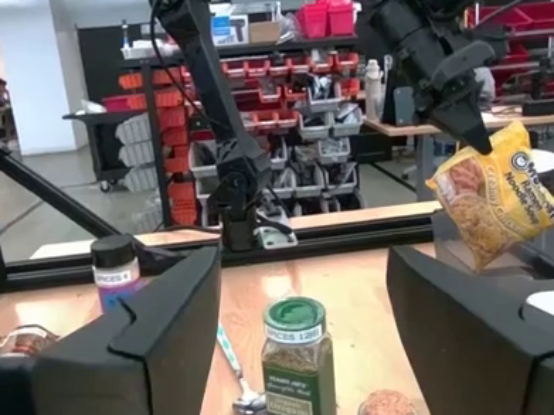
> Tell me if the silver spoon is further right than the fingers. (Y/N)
N
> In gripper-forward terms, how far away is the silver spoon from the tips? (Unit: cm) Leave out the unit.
19.3
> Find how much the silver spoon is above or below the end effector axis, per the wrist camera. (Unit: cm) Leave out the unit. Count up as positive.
-24.8
